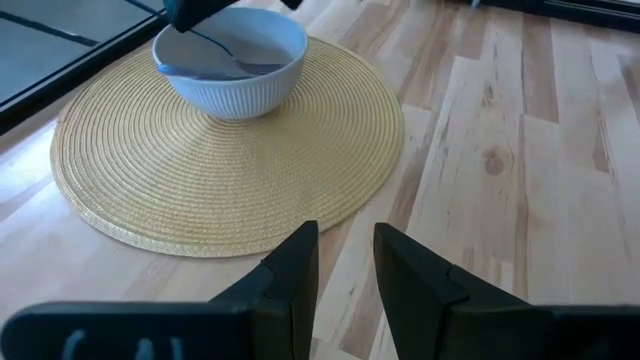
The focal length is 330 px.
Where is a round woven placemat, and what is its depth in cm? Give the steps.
Location: (230, 171)
Edges: (51, 160), (402, 138)
Apparent size = sqrt((402 - 51)^2 + (160 - 138)^2) = 352 px
Actual size ≈ 35.3 cm
Distance from the camera = focal length * actual size / apparent size = 330 * 35.3 / 352 = 33.1 cm
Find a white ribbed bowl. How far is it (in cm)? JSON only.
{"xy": [235, 60], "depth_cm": 37.9}
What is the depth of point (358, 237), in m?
0.271
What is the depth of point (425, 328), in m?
0.068
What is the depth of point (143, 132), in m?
0.340
